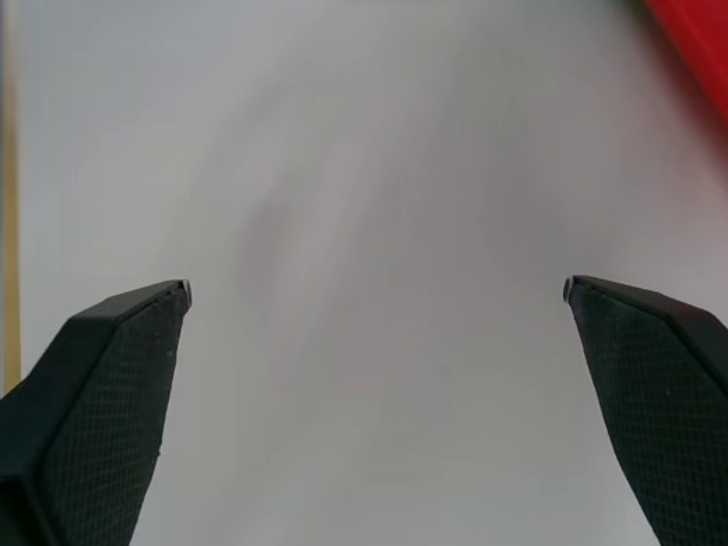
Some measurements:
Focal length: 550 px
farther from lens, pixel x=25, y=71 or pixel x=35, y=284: Pixel x=25, y=71
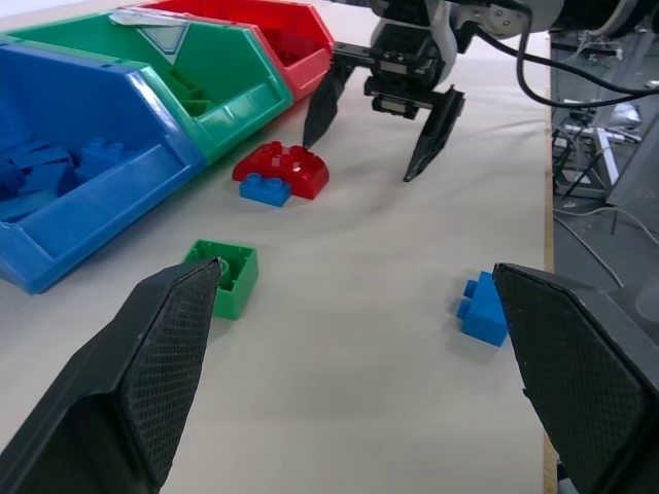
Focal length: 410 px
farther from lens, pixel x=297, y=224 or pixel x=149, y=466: Pixel x=297, y=224
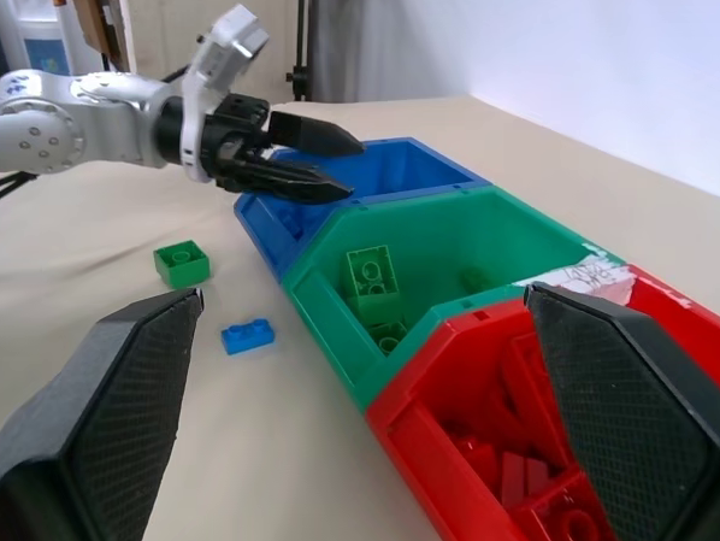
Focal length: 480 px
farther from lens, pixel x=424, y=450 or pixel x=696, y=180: Pixel x=696, y=180
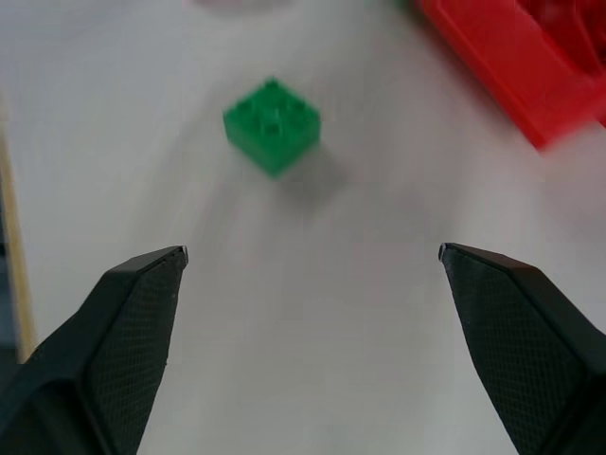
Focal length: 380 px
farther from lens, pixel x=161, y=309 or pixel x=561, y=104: Pixel x=561, y=104
